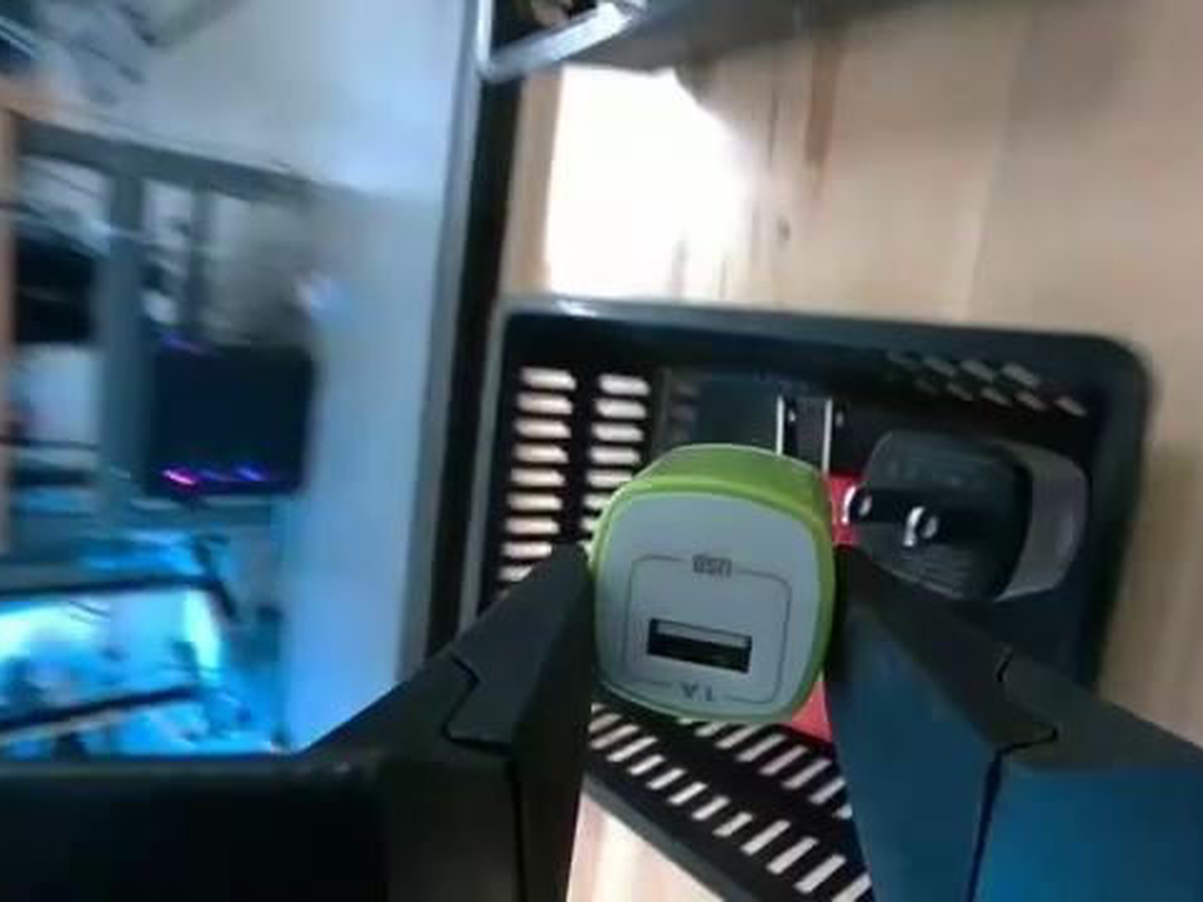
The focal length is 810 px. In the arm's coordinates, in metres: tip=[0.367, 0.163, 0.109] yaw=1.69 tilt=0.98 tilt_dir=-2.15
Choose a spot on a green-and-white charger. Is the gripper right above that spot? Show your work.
Green-and-white charger: at (713, 595)
Where the gripper would land: (711, 598)
Offset right in the image ≈ 0.012 m
Offset up in the image ≈ 0.000 m
Image right, in the arm's axes = (cos(yaw), sin(yaw)) = (cos(1.69), sin(1.69)) = (-0.119, 0.993)
Image up, in the arm's axes = (-sin(yaw), cos(yaw)) = (-0.993, -0.119)
Move = offset right × image right + offset up × image up = 0.012 × (-0.119, 0.993) + 0.000 × (-0.993, -0.119) = (-0.001, 0.012) m
Goal = tip + move = (0.367, 0.163) + (-0.001, 0.012) = (0.366, 0.175) m
Length of the move = √((-0.001)² + 0.012²) = 0.012 m
Lined up (within 0.02 m)? 0.012 < 0.02, so yes
